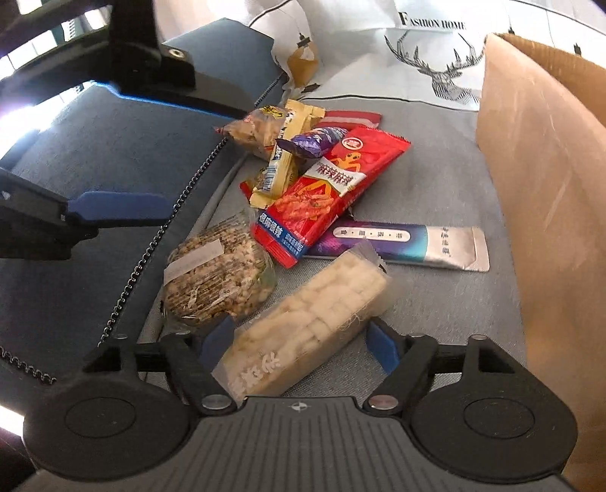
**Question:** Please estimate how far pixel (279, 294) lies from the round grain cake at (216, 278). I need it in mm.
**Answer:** That's roughly 45 millimeters.

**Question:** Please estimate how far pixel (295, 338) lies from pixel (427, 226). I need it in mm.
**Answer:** That's roughly 131 millimeters.

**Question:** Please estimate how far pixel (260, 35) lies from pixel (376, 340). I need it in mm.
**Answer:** That's roughly 438 millimeters.

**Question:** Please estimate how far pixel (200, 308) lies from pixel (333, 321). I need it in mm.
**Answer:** That's roughly 90 millimeters.

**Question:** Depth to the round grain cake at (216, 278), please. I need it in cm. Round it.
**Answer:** The round grain cake at (216, 278) sits about 18 centimeters away.

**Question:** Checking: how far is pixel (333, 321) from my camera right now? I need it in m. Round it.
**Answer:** Its depth is about 0.13 meters.

